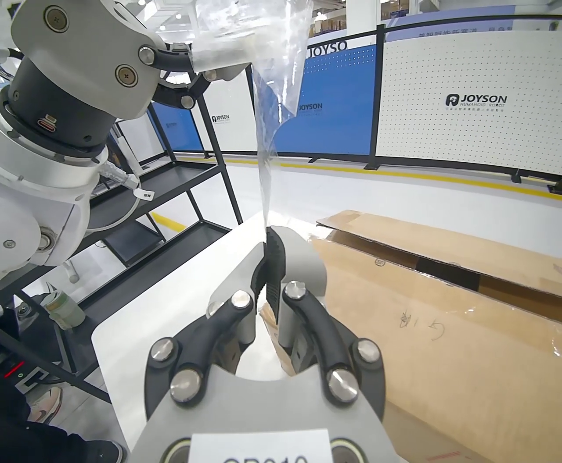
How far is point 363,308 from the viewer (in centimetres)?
20.5

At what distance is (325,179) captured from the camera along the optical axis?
88.03 inches

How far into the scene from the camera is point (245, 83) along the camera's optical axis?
2.602 m

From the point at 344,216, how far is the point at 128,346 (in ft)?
1.530

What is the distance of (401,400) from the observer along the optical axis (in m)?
0.156

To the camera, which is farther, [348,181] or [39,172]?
[348,181]

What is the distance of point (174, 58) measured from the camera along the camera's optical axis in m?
0.110

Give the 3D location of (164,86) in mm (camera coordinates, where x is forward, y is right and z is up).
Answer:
(129, -66, 92)

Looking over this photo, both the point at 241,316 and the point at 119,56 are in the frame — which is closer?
the point at 241,316

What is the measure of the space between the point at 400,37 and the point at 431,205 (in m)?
1.377

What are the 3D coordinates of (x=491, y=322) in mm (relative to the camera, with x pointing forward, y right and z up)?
(162, 183, -74)

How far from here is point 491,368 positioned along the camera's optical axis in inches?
5.74

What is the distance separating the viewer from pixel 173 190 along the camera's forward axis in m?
0.680

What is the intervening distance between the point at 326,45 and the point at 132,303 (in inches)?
100.14

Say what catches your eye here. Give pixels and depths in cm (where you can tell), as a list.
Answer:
- clear plastic strip (268, 144)
- white table (184, 284): 52.5 cm

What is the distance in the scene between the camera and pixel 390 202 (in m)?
1.684

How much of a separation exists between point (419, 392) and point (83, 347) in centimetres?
85.5

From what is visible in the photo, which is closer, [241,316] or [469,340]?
[241,316]
